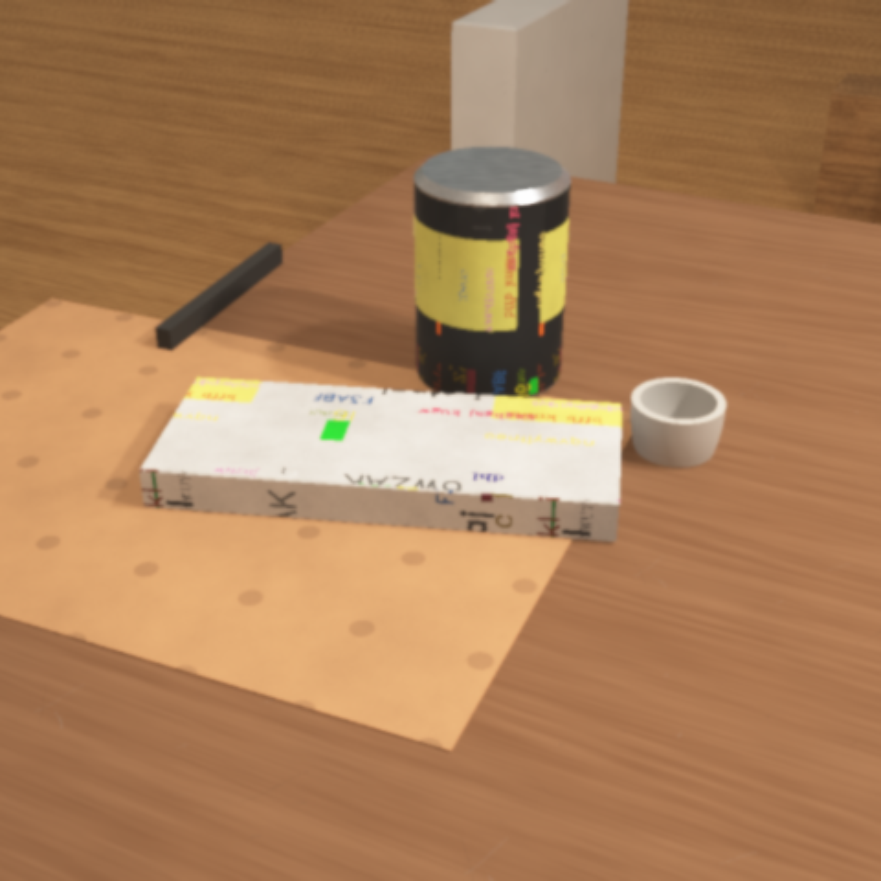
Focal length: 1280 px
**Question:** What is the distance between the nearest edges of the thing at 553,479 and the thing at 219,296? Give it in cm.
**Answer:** roughly 7.1 cm

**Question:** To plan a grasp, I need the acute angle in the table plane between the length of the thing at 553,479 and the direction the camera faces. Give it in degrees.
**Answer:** roughly 82 deg

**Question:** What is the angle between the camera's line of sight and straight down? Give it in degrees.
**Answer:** roughly 59 deg

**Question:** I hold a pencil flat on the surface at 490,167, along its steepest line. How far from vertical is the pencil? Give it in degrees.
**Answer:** roughly 90 deg

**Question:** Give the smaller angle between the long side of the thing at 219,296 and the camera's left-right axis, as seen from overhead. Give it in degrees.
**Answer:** roughly 68 deg

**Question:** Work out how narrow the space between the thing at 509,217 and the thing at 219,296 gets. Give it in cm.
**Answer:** roughly 12.9 cm

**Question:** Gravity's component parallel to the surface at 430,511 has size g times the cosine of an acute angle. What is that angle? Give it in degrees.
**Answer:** roughly 0 deg

